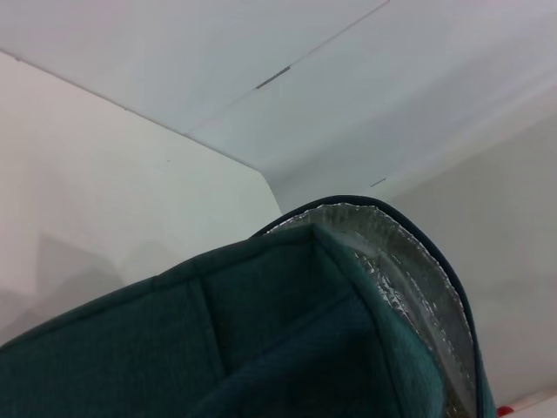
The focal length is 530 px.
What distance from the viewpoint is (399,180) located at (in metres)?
1.28

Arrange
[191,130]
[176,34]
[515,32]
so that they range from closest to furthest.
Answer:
[176,34] < [191,130] < [515,32]

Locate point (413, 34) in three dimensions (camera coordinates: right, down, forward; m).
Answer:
(0.160, -0.202, 0.608)

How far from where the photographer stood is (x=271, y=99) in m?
0.61

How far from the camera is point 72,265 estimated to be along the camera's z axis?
0.32 m

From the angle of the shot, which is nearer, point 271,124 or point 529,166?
point 271,124

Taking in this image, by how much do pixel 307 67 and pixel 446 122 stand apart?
0.50m

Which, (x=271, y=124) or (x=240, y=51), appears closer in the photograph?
(x=240, y=51)

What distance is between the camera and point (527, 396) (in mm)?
1329

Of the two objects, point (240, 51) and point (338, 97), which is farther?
point (338, 97)

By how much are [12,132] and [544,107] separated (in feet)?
3.87

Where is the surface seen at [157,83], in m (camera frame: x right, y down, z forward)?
(-0.105, -0.118, 0.488)

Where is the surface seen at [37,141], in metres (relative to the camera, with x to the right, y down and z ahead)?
(-0.157, -0.047, 0.357)

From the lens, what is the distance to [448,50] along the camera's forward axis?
690 millimetres

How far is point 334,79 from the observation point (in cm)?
63.0

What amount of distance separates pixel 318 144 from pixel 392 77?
0.16 m

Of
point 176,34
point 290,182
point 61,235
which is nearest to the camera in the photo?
point 61,235

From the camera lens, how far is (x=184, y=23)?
427 millimetres

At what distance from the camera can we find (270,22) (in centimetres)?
47.3

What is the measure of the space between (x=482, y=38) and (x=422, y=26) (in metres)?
0.15

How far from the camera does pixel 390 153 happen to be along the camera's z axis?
1.03 meters

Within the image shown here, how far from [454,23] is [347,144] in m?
0.29

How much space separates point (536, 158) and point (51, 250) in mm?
1297
